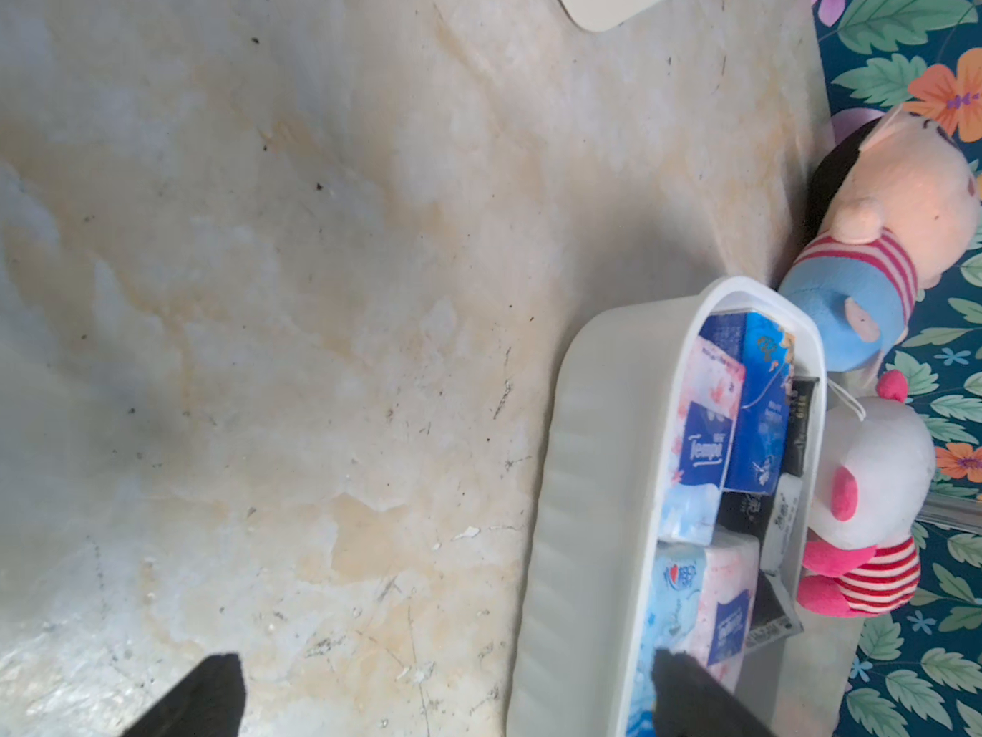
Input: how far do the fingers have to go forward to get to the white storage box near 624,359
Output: ~107mm
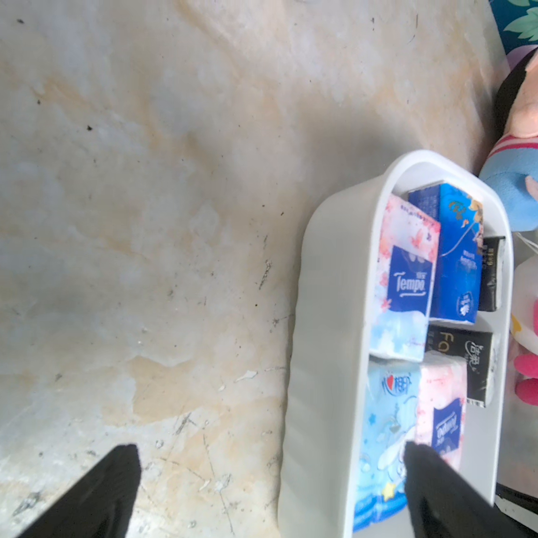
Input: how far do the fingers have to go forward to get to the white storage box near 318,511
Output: ~25mm
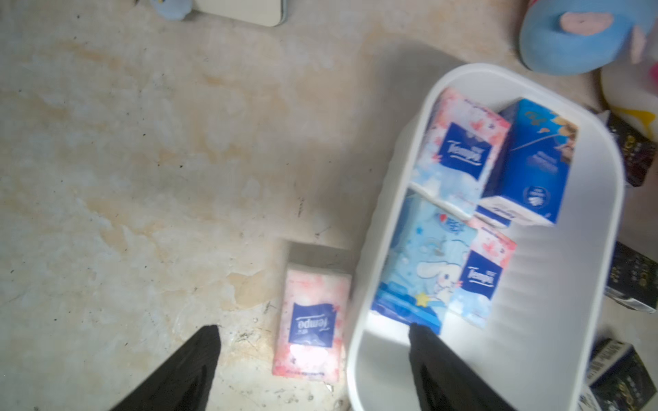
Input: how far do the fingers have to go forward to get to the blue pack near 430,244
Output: ~60mm
